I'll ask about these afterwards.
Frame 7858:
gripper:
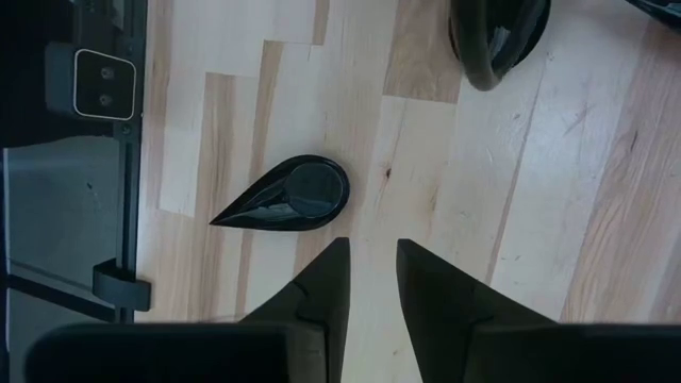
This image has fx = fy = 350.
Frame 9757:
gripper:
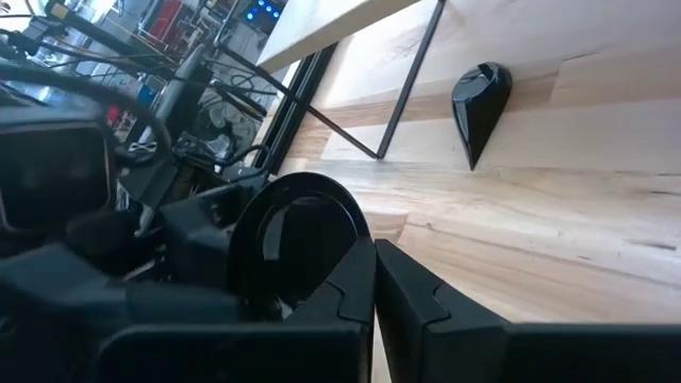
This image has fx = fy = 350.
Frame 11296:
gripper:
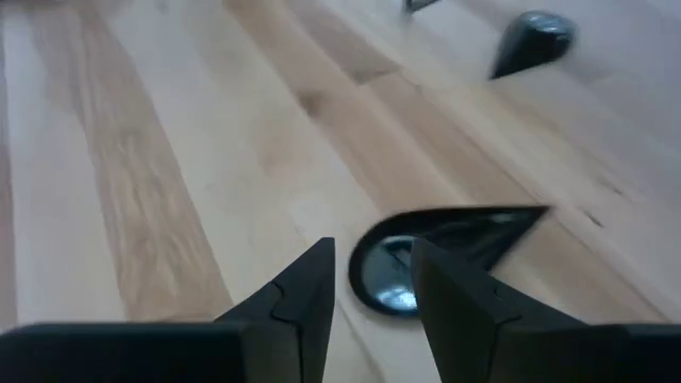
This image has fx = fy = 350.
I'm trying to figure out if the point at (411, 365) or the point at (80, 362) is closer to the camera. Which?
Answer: point at (80, 362)
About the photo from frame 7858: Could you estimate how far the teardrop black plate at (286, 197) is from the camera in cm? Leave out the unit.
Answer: 23.5
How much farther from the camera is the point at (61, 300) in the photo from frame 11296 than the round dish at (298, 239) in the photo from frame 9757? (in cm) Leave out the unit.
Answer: 5.3
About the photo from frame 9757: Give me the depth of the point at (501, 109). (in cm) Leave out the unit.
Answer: 25.8
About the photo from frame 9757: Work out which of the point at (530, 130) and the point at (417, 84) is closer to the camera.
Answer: point at (530, 130)
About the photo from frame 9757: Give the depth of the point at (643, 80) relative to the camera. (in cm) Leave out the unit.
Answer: 19.2
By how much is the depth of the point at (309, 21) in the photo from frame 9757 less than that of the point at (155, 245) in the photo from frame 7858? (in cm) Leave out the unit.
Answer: 8.0
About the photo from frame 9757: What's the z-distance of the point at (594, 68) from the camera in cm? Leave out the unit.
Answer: 21.6
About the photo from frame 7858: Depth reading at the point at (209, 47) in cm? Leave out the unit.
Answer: 24.8
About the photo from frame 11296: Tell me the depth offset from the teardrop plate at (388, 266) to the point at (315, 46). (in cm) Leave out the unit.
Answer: 11.5
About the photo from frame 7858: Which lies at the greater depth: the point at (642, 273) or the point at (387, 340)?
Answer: point at (387, 340)
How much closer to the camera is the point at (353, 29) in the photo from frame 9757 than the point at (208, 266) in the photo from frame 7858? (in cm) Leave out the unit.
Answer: 10.3
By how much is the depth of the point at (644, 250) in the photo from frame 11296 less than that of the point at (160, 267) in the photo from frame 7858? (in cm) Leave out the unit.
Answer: 11.7
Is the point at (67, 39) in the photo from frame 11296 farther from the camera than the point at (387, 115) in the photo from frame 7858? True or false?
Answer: True.
